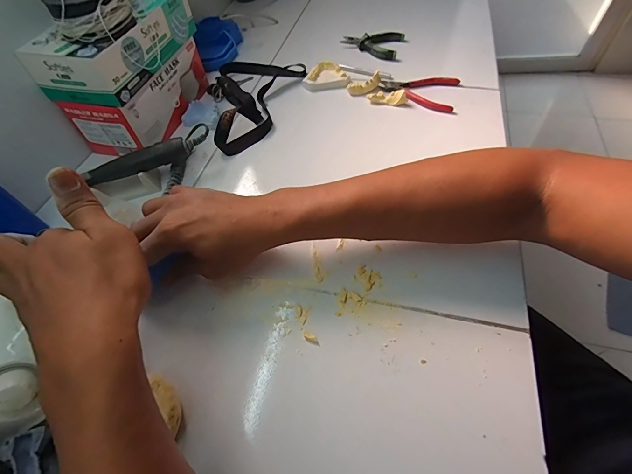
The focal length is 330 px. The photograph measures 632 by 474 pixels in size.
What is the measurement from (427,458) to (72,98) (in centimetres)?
54.1

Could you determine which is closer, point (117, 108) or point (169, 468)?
point (169, 468)

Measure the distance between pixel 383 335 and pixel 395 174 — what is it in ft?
0.50

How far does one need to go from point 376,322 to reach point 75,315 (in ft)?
0.78

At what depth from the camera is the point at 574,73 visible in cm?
178.3

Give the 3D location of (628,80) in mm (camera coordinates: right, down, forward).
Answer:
(1622, -811, 1708)

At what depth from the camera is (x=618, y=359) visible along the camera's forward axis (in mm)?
483

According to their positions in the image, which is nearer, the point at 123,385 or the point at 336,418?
the point at 123,385

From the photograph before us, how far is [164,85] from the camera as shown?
46.9 centimetres

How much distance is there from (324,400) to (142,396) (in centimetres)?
14.8

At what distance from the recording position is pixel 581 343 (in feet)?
1.72

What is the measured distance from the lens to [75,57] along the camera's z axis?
0.36 m

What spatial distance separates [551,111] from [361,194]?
1857mm

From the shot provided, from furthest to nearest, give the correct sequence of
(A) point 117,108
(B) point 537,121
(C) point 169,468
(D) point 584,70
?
(D) point 584,70, (B) point 537,121, (A) point 117,108, (C) point 169,468

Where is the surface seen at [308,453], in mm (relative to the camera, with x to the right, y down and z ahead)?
(-6, 167, 254)

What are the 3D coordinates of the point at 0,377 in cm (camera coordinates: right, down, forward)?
(-23.5, 10.5, 24.5)

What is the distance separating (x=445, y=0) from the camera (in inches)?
28.04

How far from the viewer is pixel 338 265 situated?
357mm

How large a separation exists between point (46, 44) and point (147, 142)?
0.472 ft

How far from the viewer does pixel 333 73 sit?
1.798 ft

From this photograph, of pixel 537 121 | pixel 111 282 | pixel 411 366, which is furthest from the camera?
pixel 537 121

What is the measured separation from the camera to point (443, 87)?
0.53 metres
